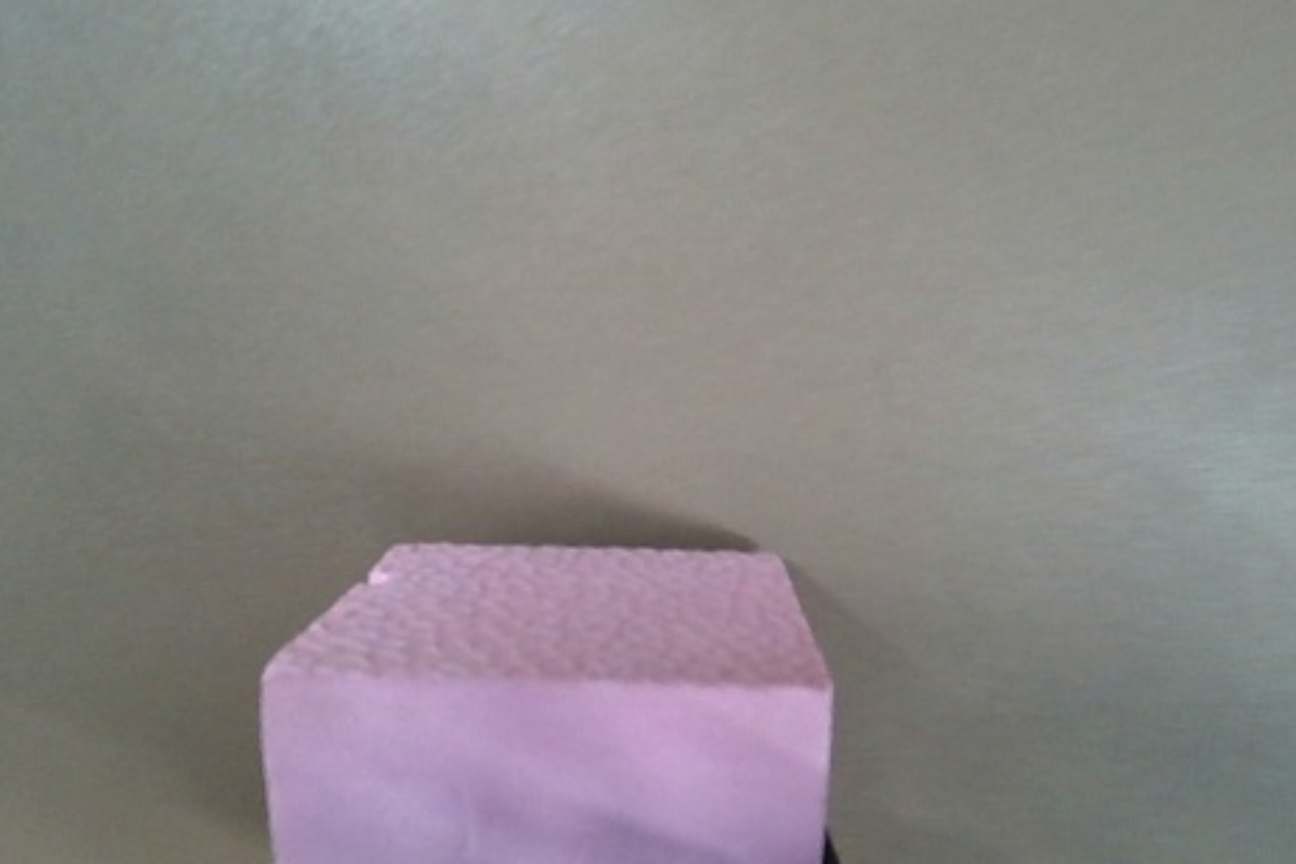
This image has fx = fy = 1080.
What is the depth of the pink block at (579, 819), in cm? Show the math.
True size ≈ 5.9 cm
Edges: (271, 811), (822, 827)
Size in pixels = √((822 − 271)² + (827 − 811)²) = 551 px
Distance = focal length × true size / size in pixels = 1080 × 5.9 / 551 = 11.6 cm
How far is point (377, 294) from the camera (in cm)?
16.5
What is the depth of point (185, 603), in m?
0.175
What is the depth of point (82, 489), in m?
0.173
